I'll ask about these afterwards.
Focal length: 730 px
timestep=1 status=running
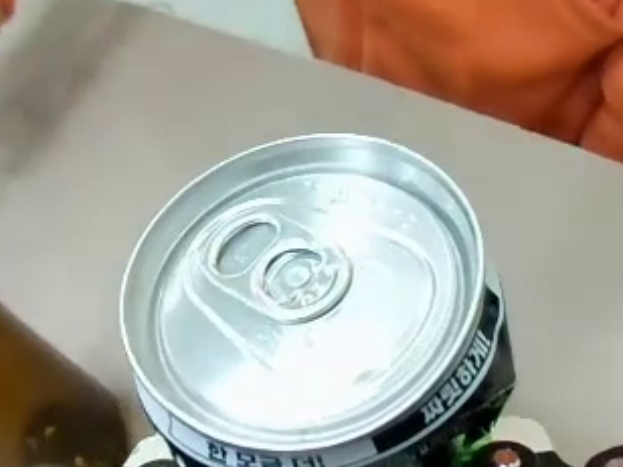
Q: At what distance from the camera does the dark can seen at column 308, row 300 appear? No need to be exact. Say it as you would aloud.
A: Eleven centimetres
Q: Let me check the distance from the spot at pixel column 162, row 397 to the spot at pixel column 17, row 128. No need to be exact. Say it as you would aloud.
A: Thirty-three centimetres
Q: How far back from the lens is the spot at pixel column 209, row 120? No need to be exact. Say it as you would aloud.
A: Thirty-five centimetres
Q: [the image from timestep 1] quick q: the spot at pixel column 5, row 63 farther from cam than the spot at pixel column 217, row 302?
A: Yes
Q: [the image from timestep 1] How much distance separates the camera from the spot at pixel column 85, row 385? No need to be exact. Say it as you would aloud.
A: Twenty-four centimetres
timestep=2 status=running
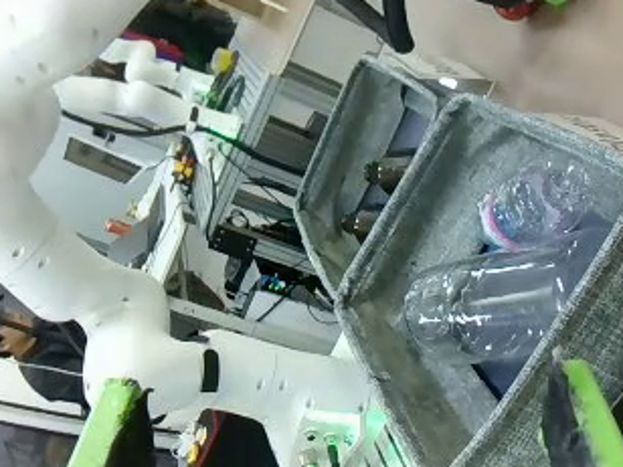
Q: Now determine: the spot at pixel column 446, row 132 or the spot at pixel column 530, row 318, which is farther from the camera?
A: The spot at pixel column 446, row 132
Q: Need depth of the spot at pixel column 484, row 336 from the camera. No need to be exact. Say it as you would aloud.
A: Fifty-five centimetres
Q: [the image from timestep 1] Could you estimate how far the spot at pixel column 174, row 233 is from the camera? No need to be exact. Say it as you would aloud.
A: Twelve centimetres
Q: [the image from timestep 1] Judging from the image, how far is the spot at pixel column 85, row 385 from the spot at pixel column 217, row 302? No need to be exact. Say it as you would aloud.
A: Fifteen centimetres
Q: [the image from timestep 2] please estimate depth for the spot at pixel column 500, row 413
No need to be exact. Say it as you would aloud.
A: Thirty-nine centimetres
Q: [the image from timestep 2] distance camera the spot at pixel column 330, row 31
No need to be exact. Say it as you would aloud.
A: Two hundred thirteen centimetres
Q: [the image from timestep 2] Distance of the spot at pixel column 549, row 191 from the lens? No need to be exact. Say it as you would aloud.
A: Fifty-one centimetres
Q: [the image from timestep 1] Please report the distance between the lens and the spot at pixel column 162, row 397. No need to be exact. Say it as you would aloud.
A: Ten centimetres
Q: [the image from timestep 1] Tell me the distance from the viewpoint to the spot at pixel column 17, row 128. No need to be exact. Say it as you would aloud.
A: Thirty-nine centimetres
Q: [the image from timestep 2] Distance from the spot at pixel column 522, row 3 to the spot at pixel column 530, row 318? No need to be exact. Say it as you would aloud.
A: Thirty-two centimetres
